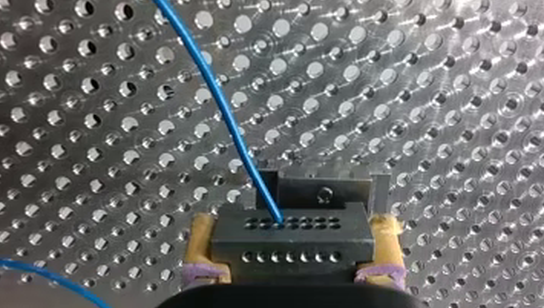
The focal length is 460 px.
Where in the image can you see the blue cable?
(219, 95)

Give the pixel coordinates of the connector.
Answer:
[291,238]

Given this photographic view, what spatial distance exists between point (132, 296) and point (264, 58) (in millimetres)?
179

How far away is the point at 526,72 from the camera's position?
250 mm

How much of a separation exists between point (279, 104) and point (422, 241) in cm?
12.9

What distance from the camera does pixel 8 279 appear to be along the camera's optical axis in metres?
0.30

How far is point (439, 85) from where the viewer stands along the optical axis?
0.829 ft

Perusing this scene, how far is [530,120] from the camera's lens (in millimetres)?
260

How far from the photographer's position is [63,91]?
25.6cm

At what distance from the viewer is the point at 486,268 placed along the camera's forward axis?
0.30 metres

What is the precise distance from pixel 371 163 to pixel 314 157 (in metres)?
0.03

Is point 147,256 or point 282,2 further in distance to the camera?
point 147,256

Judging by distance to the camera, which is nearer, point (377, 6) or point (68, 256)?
point (377, 6)

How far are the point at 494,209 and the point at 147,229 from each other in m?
0.21

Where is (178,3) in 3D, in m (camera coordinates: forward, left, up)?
(0.239, 0.047, 0.076)

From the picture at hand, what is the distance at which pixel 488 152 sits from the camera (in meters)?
0.27

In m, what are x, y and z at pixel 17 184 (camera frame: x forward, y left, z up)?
(0.277, 0.149, -0.018)

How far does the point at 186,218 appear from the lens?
28.5 cm
